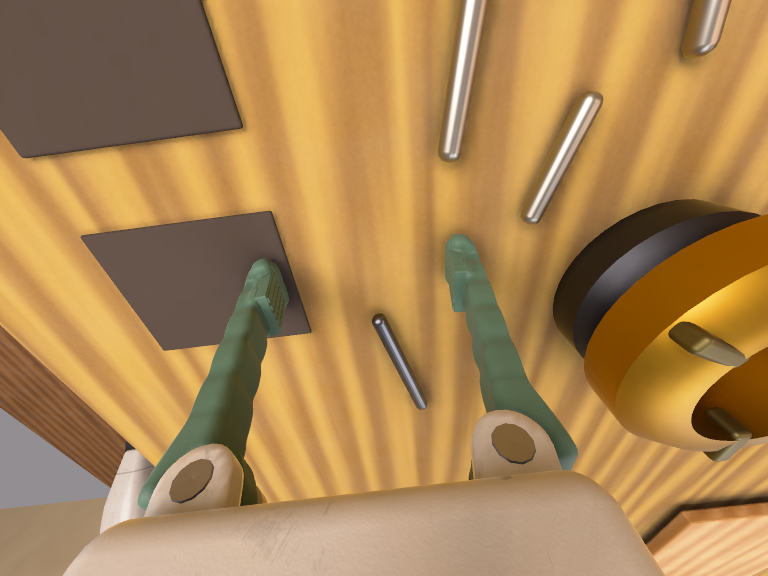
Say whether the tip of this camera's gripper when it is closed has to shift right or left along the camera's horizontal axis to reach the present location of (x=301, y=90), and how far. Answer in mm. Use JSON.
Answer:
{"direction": "left", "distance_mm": 26}

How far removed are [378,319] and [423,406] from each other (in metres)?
0.10

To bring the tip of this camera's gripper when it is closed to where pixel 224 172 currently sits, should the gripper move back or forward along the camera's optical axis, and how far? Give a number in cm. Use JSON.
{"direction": "back", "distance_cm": 3.0}

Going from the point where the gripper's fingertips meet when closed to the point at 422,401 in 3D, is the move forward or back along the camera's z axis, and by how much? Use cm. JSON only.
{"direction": "forward", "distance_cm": 6.2}

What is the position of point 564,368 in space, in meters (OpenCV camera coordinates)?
(0.154, 0.069, 0.240)

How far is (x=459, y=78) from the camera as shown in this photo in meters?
0.12

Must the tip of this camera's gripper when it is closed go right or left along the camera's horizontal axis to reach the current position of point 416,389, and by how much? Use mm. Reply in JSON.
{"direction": "right", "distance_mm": 39}

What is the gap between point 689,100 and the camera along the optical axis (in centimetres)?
13.9

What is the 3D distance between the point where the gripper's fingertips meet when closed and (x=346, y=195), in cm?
4.6

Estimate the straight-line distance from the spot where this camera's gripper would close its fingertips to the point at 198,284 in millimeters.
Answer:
105

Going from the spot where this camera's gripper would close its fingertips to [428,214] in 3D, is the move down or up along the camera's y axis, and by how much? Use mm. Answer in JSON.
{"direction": "up", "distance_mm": 32}

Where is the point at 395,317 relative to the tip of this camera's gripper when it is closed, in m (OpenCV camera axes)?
(0.021, 0.032, 0.026)

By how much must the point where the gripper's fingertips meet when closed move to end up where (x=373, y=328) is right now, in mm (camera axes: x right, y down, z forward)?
(5, 41, 30)

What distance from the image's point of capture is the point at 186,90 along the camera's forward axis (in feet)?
0.41

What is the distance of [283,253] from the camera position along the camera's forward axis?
0.554 feet

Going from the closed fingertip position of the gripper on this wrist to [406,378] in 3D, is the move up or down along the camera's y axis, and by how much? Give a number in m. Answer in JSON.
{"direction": "down", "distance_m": 0.082}

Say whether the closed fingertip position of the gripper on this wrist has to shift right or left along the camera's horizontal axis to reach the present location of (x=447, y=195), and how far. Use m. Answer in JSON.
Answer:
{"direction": "right", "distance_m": 0.048}

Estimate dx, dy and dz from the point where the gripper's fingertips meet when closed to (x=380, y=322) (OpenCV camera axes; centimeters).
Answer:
(1.0, 3.4, 1.5)
